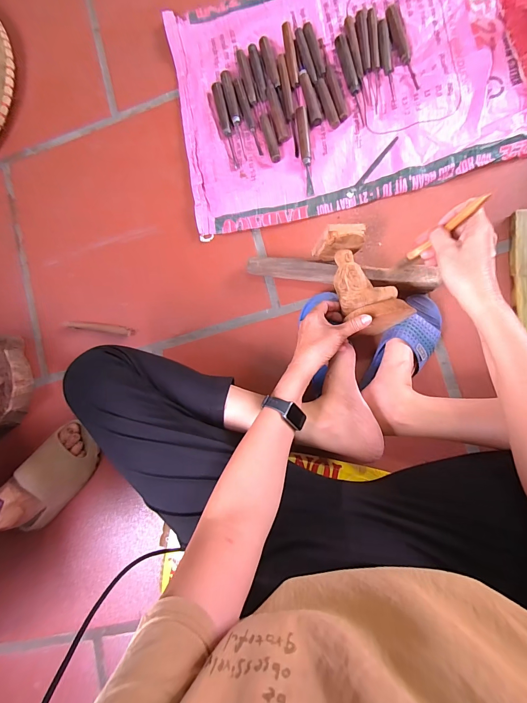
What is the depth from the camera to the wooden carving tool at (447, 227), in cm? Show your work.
Opposite edges: (401, 268), (489, 193)
True size parallel to the image plane ~ 15.0 cm
Size in pixels = sqrt((489 - 401)**2 + (268 - 193)**2) = 116 px
Focal length ~ 310 px
Depth = focal length * true size / size in pixels = 310 * 15.0 / 116 = 40.1 cm
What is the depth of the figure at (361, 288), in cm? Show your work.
Opposite edges: (327, 227), (388, 329)
True size parallel to the image plane ~ 18.9 cm
Size in pixels = sqrt((388 - 327)**2 + (329 - 227)**2) = 119 px
Depth = focal length * true size / size in pixels = 310 * 18.9 / 119 = 49.2 cm
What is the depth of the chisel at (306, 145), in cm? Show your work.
Opposite edges: (300, 106), (310, 196)
True size parallel to the image plane ~ 17.6 cm
Size in pixels = sqrt((310 - 300)**2 + (196 - 106)**2) = 91 px
Depth = focal length * true size / size in pixels = 310 * 17.6 / 91 = 60.0 cm
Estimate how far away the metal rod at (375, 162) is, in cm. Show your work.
Opposite edges: (398, 136), (355, 189)
True size parallel to the image plane ~ 12.8 cm
Size in pixels = sqrt((398 - 355)**2 + (189 - 136)**2) = 68 px
Depth = focal length * true size / size in pixels = 310 * 12.8 / 68 = 58.4 cm
